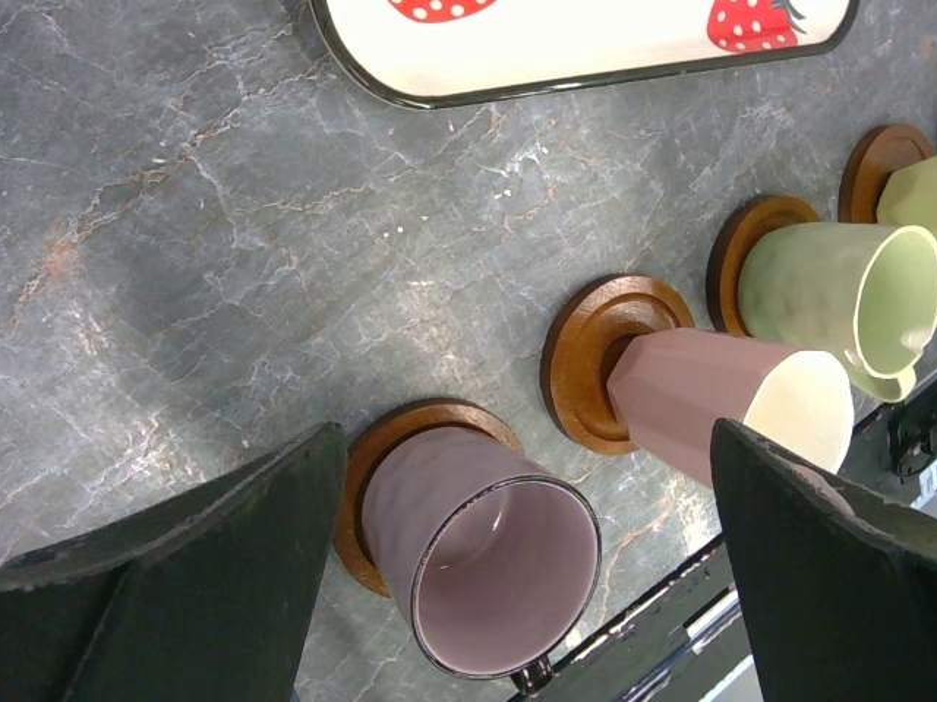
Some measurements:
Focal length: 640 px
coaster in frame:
yes
